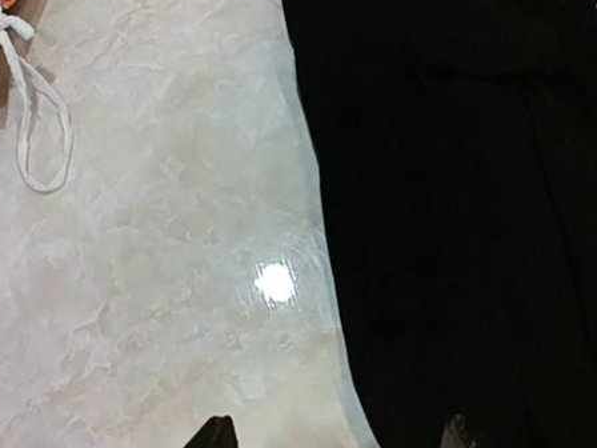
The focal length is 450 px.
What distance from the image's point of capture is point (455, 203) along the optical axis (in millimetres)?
268

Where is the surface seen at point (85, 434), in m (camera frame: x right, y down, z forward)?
(-0.126, 0.123, 0.228)

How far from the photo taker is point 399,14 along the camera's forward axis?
1.009 ft

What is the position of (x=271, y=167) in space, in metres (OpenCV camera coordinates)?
(-0.017, -0.035, 0.279)

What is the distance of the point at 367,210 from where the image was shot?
0.267 metres

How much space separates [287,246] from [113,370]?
0.126 metres

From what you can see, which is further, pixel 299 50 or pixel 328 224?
pixel 299 50

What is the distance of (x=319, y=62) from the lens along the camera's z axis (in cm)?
29.4

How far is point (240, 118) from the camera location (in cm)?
28.9

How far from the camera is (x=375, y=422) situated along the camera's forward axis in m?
0.232

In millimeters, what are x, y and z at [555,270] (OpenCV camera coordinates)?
(164, 31, 258)

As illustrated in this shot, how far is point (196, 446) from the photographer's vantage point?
3.14 inches

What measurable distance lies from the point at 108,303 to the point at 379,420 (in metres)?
0.169

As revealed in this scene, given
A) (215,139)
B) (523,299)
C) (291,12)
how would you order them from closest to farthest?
(523,299)
(215,139)
(291,12)

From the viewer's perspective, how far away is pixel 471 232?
0.865ft

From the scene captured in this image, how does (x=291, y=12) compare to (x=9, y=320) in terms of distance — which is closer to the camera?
(x=9, y=320)

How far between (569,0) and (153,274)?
0.411m

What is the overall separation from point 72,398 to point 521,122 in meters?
0.344

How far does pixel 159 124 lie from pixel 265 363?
0.166m

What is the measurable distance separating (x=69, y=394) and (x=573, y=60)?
0.436 m

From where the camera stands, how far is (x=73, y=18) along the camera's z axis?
0.315 meters

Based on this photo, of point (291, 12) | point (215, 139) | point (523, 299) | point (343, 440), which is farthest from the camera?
point (291, 12)
